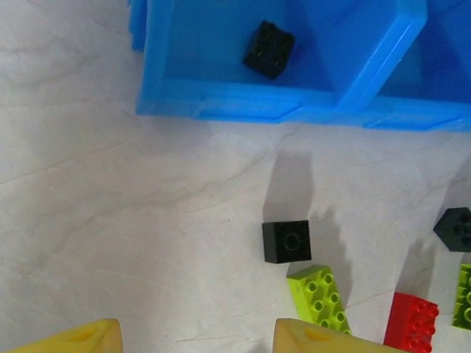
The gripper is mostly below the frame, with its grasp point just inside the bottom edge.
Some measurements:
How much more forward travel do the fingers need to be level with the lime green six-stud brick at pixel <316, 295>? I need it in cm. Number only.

14.4

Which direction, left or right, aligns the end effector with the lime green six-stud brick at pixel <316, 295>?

right

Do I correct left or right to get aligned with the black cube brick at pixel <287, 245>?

right

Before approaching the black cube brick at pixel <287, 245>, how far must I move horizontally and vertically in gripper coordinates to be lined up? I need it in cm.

right: 7.1; down: 6.8

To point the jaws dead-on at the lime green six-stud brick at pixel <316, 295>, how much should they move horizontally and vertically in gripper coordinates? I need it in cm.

right: 9.6; down: 10.7

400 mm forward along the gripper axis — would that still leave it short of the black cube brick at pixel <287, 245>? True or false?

False.

